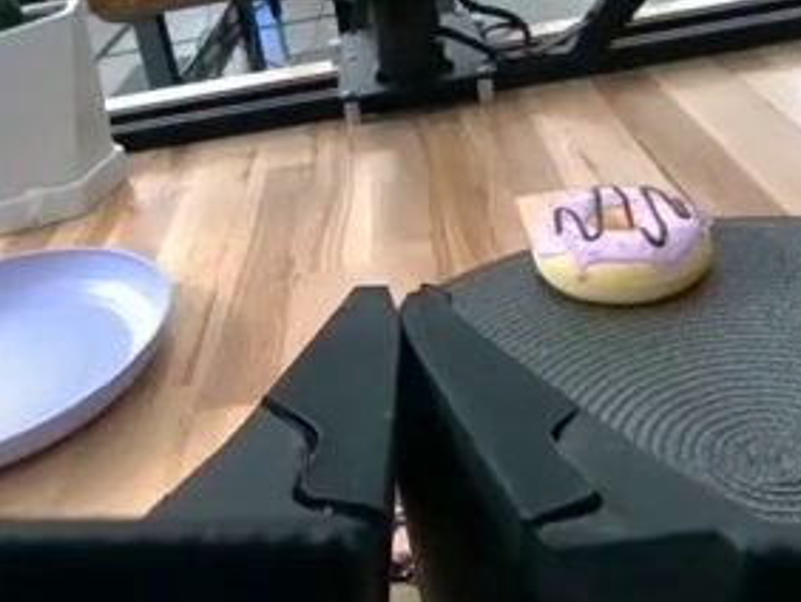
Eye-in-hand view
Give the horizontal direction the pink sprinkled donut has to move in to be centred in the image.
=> left
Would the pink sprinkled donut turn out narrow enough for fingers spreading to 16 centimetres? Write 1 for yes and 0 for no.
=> 1
